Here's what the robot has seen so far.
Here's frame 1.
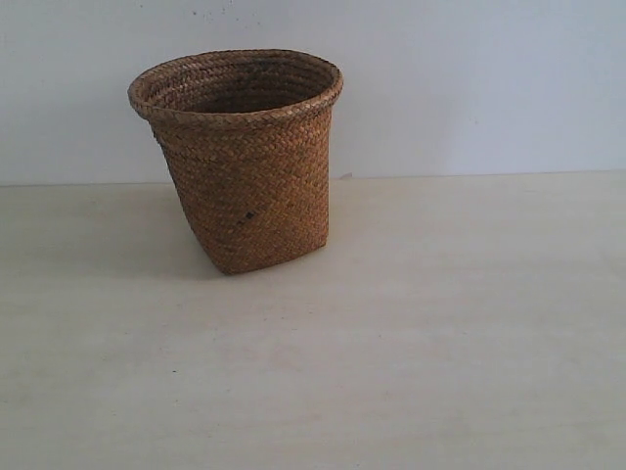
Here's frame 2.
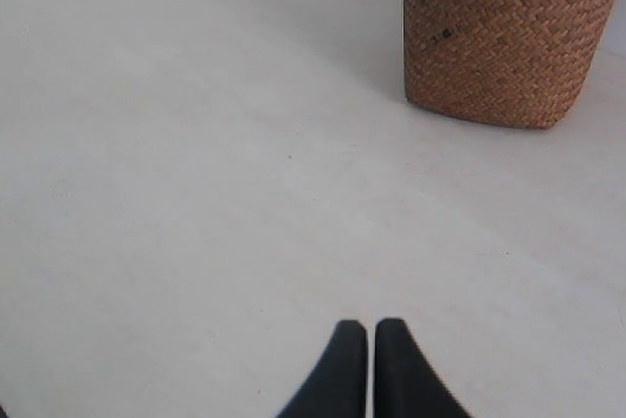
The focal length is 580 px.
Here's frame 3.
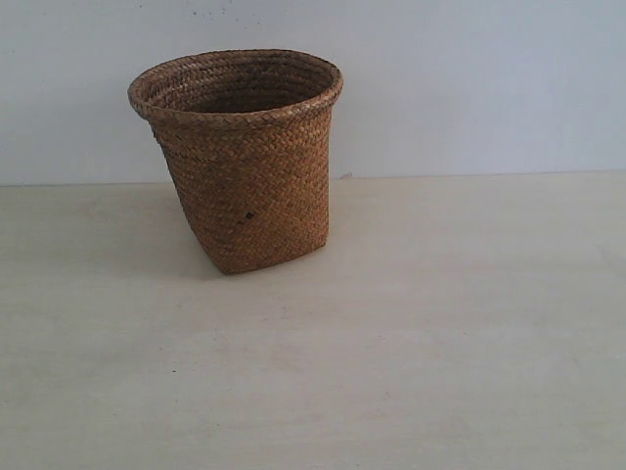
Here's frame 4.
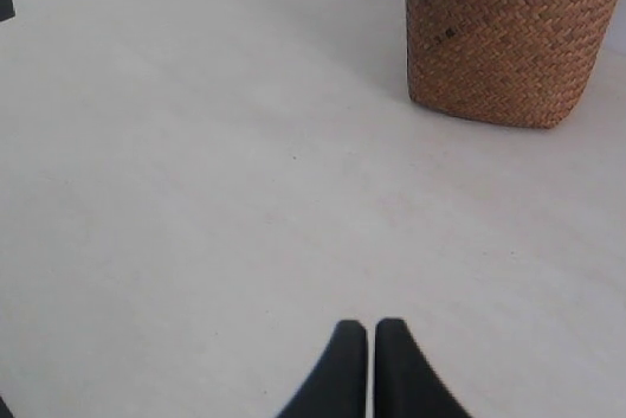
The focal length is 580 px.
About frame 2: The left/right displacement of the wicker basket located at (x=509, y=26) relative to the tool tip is 11.7 centimetres to the right.
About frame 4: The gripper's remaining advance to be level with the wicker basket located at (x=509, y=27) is 41.1 centimetres.
